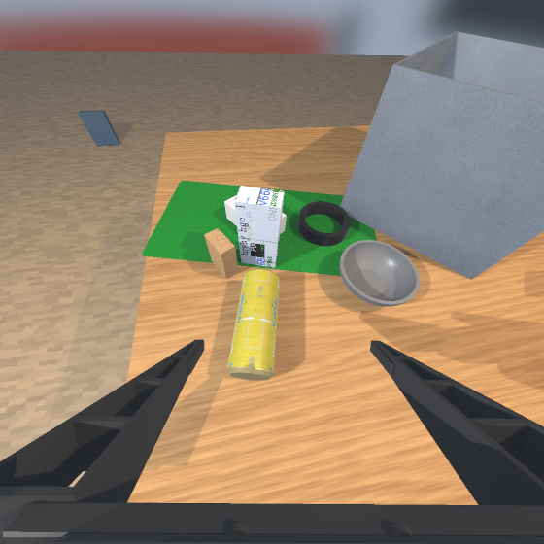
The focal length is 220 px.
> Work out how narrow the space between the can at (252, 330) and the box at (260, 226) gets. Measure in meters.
0.037
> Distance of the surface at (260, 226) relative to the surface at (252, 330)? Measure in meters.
0.134
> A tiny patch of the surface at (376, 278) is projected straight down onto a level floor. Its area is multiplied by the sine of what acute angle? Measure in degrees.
88
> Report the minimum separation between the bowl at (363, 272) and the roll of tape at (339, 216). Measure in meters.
0.034
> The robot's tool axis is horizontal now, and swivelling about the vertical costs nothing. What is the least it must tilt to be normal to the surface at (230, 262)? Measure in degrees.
0
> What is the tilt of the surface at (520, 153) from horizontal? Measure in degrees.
90
